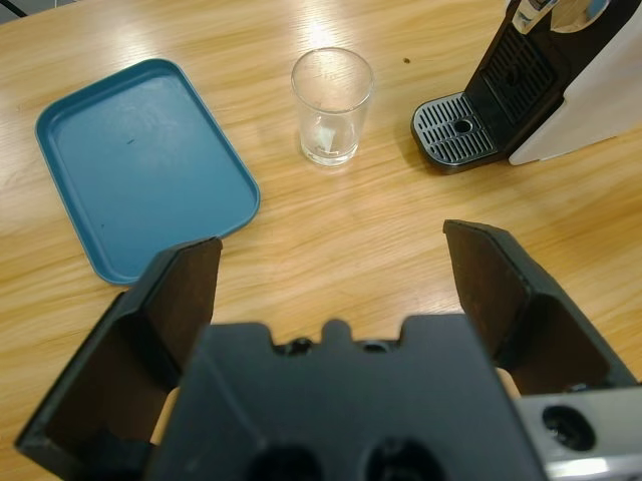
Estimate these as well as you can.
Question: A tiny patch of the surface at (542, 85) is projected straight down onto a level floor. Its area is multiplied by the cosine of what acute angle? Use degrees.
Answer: 84

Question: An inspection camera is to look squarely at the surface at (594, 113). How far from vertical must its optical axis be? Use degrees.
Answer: 89

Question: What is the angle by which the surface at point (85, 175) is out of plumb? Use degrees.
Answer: 89

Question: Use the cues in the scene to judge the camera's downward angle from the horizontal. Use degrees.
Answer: 71

